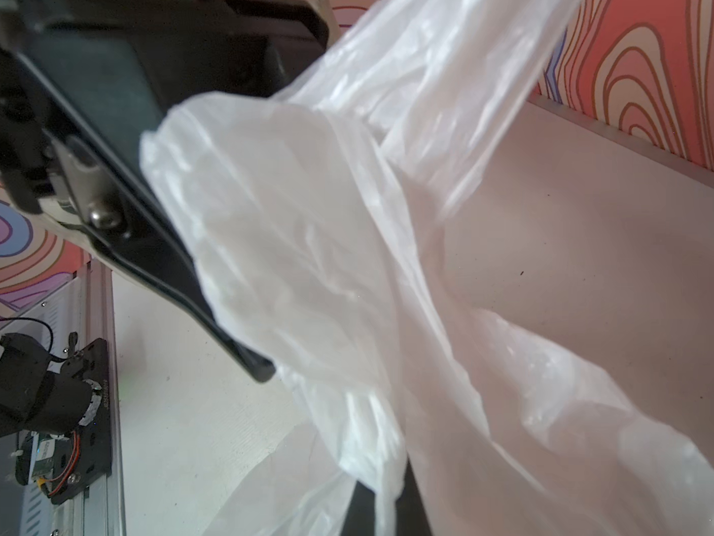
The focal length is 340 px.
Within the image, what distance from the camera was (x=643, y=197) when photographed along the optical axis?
1.153ft

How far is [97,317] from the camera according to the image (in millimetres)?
588

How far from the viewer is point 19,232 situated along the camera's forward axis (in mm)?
616

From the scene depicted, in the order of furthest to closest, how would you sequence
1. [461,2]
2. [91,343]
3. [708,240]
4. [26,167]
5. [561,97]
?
[91,343], [561,97], [708,240], [26,167], [461,2]

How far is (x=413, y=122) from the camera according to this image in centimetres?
6.5

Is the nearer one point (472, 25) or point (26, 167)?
point (472, 25)

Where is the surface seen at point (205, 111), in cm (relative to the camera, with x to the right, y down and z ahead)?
(-2.7, -2.7, 6.5)

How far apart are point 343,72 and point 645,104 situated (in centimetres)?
49.5

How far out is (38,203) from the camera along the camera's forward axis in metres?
0.117

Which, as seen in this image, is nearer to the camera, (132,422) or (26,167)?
(26,167)

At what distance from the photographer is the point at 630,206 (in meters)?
0.352

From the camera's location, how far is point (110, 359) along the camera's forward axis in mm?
530

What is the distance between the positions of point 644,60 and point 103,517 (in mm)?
774

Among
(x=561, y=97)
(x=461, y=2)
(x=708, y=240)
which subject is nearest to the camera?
(x=461, y=2)

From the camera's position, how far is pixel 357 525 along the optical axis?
0.065 meters

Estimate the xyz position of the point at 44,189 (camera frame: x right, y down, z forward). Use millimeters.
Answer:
(-98, -24, 117)

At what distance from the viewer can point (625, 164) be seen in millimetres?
380

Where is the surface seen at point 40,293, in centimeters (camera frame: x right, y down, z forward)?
(-58.2, 4.3, 68.6)

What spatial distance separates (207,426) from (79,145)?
0.402 meters

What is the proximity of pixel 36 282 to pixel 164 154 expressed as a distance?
0.817 m

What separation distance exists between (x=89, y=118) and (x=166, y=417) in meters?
0.457

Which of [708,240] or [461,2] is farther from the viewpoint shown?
[708,240]

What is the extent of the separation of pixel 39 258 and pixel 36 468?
0.358 meters
